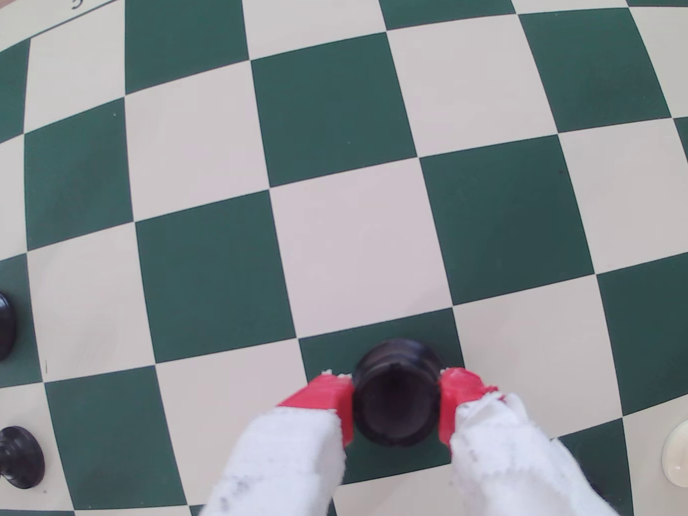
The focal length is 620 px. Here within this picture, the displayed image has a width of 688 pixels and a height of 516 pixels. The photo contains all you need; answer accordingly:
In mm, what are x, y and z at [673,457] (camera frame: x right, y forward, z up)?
(83, 130, -51)

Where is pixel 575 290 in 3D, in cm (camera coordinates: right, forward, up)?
(5.6, 14.2, -0.8)

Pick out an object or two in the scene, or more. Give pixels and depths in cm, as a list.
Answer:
- dark green square [325,352]: 14.4 cm

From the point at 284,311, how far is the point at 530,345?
5.9 cm

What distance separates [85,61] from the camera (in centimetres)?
16.1

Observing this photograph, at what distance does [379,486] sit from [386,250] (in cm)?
5.7

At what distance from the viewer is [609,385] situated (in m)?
0.138

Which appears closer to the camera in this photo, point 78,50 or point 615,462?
point 615,462

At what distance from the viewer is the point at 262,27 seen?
0.519 feet

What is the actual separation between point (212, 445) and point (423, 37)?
0.387ft

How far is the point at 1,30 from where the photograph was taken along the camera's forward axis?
0.167 m

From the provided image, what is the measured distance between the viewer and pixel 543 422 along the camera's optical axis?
0.454 ft

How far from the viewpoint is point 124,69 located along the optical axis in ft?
0.523

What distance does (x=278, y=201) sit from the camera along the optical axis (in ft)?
0.493

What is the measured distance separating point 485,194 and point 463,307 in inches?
1.10

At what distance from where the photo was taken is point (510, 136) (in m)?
0.149
